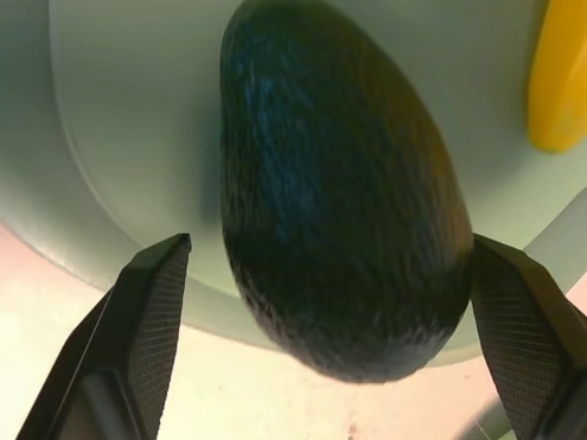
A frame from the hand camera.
the dark green avocado at (340,186) camera distance: 9.7 centimeters
measured depth of the point at (534,407): 8.7 centimeters
distance the point at (534,407) to the point at (185,84): 11.5 centimeters
dist the dark green avocado at (340,186) to the point at (305,23): 4.3 centimeters
camera range to the point at (342,260): 9.8 centimeters
